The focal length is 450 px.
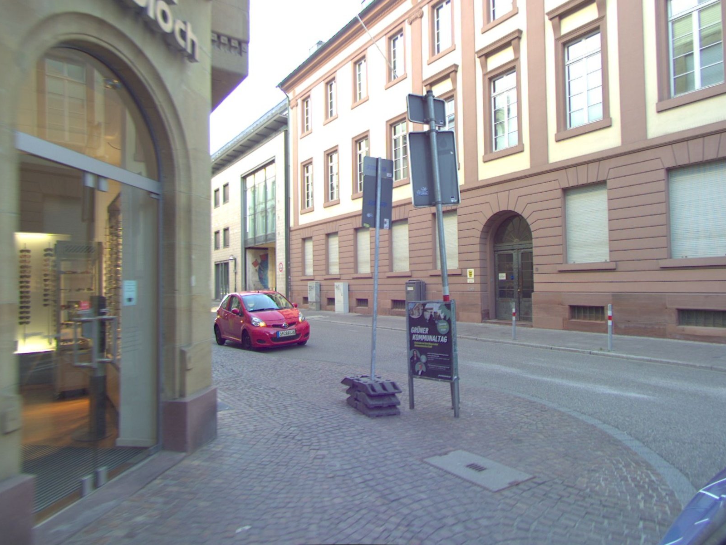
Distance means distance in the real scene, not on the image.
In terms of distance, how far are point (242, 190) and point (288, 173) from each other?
7852mm

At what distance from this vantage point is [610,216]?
1258 centimetres

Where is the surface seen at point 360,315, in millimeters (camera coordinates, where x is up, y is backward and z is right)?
(-1858, -20197, -107)

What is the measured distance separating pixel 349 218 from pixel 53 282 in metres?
16.1

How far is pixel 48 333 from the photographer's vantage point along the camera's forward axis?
272cm

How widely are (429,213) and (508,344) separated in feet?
25.3

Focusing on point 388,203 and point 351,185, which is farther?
point 351,185

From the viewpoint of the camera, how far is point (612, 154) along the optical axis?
12.3m

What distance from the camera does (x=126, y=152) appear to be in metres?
4.04

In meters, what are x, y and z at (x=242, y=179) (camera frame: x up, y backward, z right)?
(6.97, -34.66, -9.36)

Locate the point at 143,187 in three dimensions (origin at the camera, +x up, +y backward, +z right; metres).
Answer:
(0.67, -3.65, -1.81)

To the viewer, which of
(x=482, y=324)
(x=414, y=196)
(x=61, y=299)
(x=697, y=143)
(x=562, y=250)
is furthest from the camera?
(x=482, y=324)

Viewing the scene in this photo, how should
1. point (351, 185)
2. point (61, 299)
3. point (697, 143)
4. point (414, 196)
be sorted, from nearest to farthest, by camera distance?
point (414, 196) < point (61, 299) < point (697, 143) < point (351, 185)

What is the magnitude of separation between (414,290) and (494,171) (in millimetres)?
5241

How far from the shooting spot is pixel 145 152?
404cm

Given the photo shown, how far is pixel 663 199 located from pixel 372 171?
30.5 ft

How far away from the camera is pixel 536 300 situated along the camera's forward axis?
14.1m

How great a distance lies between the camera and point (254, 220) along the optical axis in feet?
108

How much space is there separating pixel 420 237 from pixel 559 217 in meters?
5.95

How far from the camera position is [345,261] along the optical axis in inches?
894

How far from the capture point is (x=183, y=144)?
398 centimetres

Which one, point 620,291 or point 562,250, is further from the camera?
point 562,250

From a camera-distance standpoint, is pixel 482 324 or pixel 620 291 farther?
pixel 482 324
